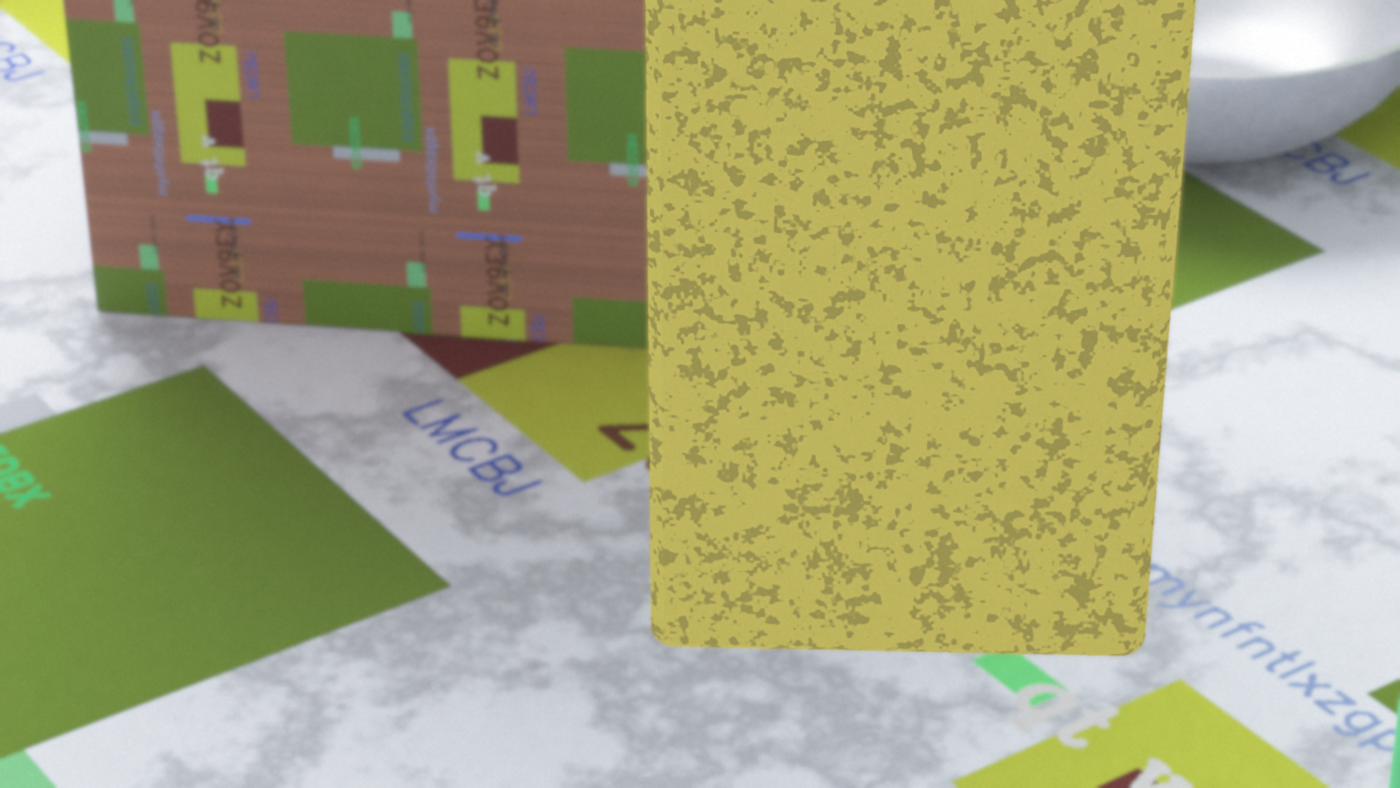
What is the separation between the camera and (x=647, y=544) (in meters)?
0.905

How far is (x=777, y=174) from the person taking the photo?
0.464m

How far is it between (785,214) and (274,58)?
0.509 metres

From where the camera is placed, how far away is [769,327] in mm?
476

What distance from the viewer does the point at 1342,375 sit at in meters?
0.973

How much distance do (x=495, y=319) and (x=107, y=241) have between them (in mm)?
111

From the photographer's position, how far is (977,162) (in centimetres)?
46.2

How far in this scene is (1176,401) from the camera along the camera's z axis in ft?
3.157

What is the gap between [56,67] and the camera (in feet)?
3.747

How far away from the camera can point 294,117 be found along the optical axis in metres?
0.965

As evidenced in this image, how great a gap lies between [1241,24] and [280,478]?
1.244 feet

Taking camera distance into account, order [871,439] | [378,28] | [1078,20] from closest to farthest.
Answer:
1. [1078,20]
2. [871,439]
3. [378,28]

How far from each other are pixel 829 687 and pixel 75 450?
0.225 metres

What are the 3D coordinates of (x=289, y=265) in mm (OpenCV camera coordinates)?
(-115, -36, 990)

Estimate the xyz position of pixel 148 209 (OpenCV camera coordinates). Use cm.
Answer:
(-15.3, -5.1, 98.7)

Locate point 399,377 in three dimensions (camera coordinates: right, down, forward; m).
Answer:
(-0.083, -0.005, 0.976)

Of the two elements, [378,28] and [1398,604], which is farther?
[378,28]

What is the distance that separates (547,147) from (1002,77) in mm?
510

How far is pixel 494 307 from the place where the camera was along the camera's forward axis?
98.7 cm

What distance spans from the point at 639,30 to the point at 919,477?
0.463 m

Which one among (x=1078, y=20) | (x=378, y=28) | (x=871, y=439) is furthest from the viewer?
(x=378, y=28)

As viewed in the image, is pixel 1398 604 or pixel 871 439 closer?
pixel 871 439
